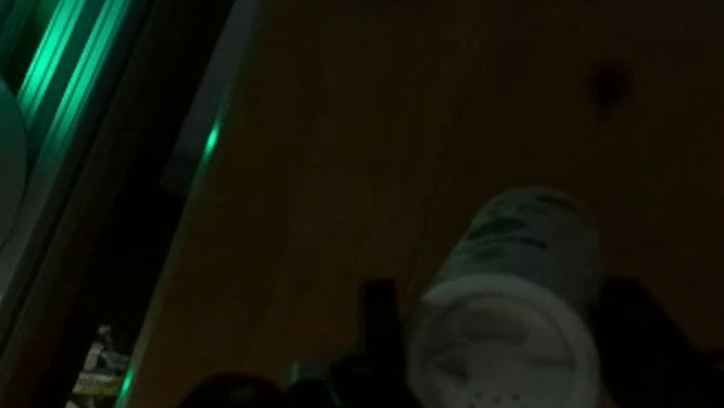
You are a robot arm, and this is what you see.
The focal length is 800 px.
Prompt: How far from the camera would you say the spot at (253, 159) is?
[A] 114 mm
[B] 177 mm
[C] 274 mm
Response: [C] 274 mm

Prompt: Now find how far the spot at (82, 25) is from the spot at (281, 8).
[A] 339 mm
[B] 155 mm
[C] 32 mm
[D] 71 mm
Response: [B] 155 mm

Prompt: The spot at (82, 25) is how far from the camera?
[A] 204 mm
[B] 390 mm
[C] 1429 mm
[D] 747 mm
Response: [B] 390 mm

